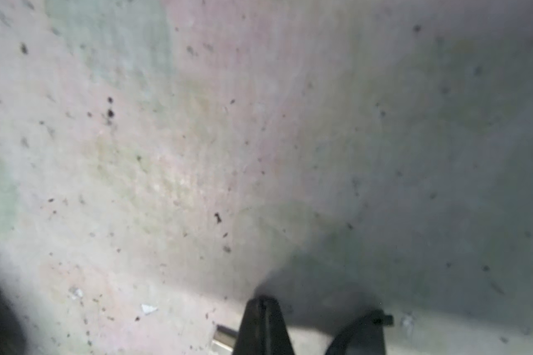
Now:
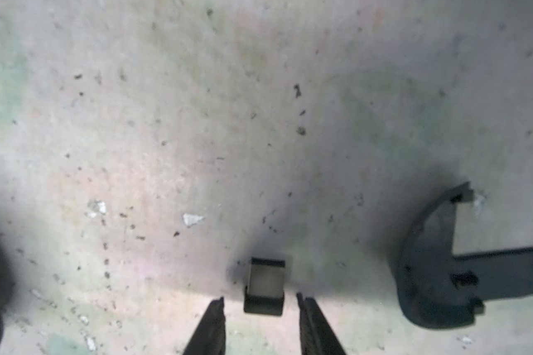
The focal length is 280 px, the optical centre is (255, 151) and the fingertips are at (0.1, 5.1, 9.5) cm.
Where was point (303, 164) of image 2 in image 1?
[233, 275]
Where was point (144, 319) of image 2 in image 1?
out of view
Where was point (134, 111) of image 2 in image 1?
[93, 226]
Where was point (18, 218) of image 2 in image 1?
[22, 294]
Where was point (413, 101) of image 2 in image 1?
[323, 232]
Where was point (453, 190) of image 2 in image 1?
[374, 313]
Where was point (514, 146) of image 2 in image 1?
[435, 275]
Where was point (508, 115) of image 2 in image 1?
[423, 248]
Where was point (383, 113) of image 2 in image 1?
[297, 239]
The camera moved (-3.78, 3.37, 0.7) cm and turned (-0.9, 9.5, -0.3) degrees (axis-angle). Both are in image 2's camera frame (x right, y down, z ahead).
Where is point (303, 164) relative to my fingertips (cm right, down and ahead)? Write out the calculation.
Match in image 1: (233, 275)
Lens distortion: small
With the camera's turn undone = (233, 275) rotated by (0.9, -9.5, 0.3) degrees = (185, 273)
Disparity in x = 185 - 303 = -118 px
Pixels from centre = 185 - 255 = -70 px
Depth = (focal length * move right - pixels from centre * move ahead) / disparity = (280 * (-3.78) - (-70) * 0.7) / (-118) = (-1058.4 - (-49)) / (-118) = -1009.4 / (-118) = 8.6 cm
Right of the camera = (x - centre x) * depth / focal length = (303 - 255) * 8.6 / 280 = 1.5 cm
Down from the camera = (y - centre y) * depth / focal length = (164 - 151) * 8.6 / 280 = 0.4 cm
From the fingertips = (right, down, depth) - fingertips = (1.5, 0.4, 8.6) - (0.1, 5.1, 9.5) = (1.4, -4.7, -0.9) cm
Between the fingers? no
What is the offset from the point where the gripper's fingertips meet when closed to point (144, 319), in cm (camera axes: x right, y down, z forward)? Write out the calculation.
Match in image 1: out of view, so can't triangulate
Depth: about 11.0 cm
Right of the camera: about -4.4 cm
Down from the camera: about 6.2 cm
From the fingertips = (right, down, depth) - fingertips = (-4.4, 6.2, 11.0) - (0.1, 5.1, 9.5) = (-4.5, 1.1, 1.5) cm
Between the fingers? maybe
